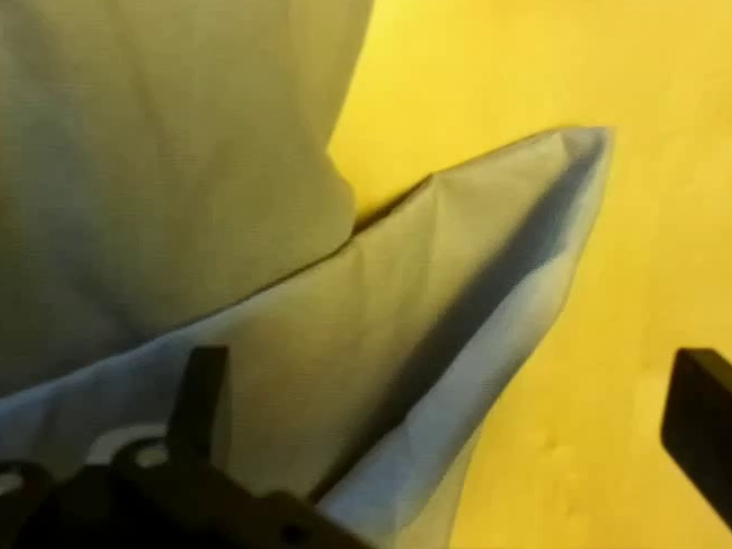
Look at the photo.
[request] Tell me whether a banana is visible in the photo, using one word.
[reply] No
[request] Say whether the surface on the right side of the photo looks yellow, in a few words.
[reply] Yes, it looks yellow.
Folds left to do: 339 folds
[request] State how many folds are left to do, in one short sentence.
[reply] There are 339 folds left to do.
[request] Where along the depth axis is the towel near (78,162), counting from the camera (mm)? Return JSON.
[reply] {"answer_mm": 158}
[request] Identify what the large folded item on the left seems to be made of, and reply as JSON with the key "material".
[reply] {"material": "fabric"}
